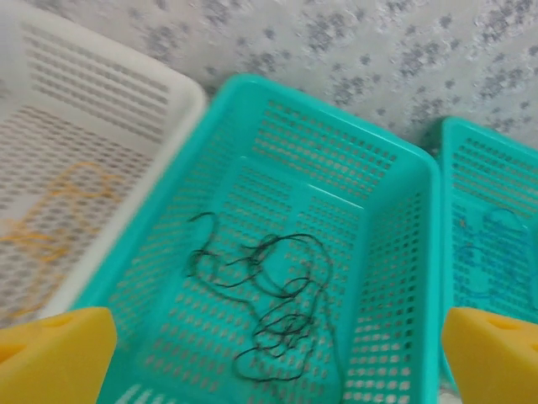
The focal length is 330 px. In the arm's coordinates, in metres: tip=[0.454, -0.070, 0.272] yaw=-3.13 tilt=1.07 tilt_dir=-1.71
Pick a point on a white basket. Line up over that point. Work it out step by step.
White basket: pixel (126, 93)
Going straight down, the gripper lands at: (202, 395)
Offset right in the picture ≈ -0.127 m
Offset up in the picture ≈ 0.284 m
Picture right, in the arm's axes = (cos(yaw), sin(yaw)) = (cos(-3.13), sin(-3.13)) = (-1.000, -0.012)
Picture up, in the arm's axes = (-sin(yaw), cos(yaw)) = (0.012, -1.000)
Move = offset right × picture right + offset up × picture up = -0.127 × (-1.000, -0.012) + 0.284 × (0.012, -1.000) = (0.130, -0.282) m
Goal = tip + move = (0.454, -0.070) + (0.130, -0.282) = (0.584, -0.352) m
Distance to move = √(0.130² + (-0.282)²) = 0.311 m
Lined up before moving (within 0.02 m)? 0.311 ≥ 0.02, so no
